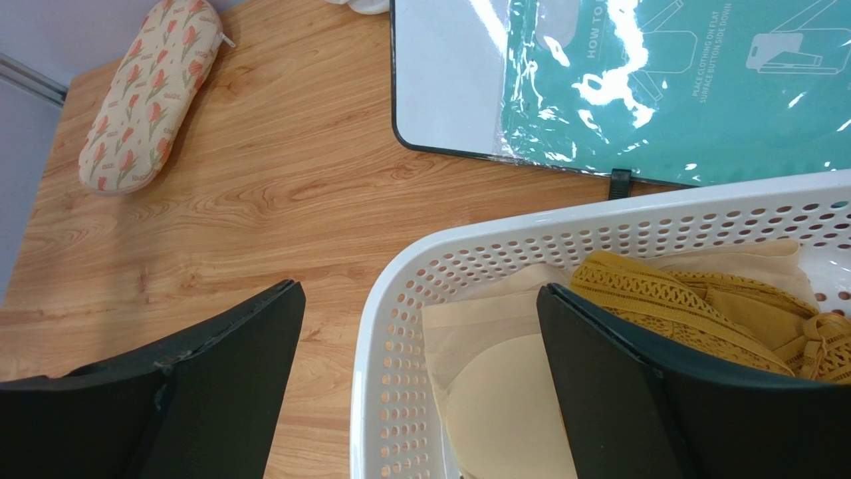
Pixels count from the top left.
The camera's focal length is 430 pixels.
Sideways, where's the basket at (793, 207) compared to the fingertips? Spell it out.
right twenty centimetres
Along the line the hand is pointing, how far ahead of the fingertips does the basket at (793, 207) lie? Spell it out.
eight centimetres
